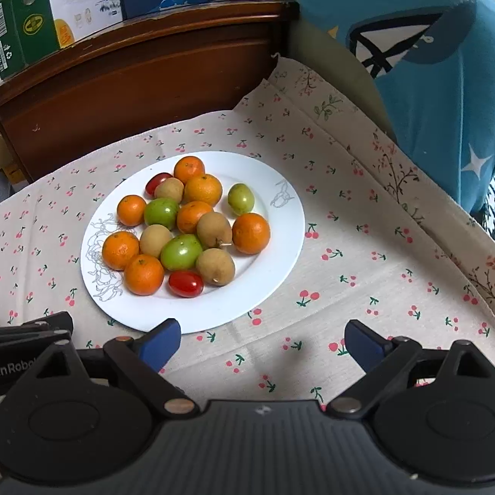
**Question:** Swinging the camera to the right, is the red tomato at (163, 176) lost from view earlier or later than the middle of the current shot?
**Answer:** Earlier.

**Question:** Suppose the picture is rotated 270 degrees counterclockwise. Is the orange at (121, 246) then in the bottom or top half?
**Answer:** Top.

